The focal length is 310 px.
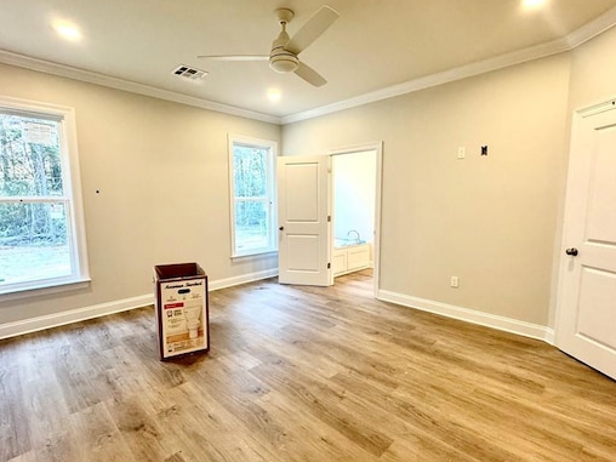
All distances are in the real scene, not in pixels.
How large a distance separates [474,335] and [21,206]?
4722 millimetres

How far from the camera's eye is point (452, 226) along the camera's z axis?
3.52 m

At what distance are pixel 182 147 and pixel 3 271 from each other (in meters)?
2.32

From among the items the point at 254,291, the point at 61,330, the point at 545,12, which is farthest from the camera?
the point at 254,291

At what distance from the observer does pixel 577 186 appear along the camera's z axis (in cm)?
260

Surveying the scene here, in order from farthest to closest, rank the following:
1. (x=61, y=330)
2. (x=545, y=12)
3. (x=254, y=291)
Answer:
(x=254, y=291) → (x=61, y=330) → (x=545, y=12)

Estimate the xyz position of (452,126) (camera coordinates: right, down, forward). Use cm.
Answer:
(158, -114, 345)

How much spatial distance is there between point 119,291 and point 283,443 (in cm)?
300

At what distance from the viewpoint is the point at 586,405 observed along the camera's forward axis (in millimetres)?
2037

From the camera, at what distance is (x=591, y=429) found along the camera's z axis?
5.99ft

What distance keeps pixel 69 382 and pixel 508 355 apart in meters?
3.54

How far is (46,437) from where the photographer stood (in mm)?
1790

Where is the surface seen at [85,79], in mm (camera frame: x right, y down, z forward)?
(-2393, -1627, 3412)

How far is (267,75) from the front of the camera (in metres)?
3.49

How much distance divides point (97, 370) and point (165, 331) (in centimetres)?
56

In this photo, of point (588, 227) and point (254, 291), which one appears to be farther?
point (254, 291)

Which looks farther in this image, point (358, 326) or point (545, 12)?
point (358, 326)

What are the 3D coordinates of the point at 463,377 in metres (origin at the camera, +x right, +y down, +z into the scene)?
(1.19, 1.12, 2.37)

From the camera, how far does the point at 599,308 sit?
243 centimetres

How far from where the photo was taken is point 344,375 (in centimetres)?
241

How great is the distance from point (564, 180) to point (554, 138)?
0.39 m

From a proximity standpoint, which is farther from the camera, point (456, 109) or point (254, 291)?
point (254, 291)

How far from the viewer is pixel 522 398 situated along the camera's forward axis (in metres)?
2.12
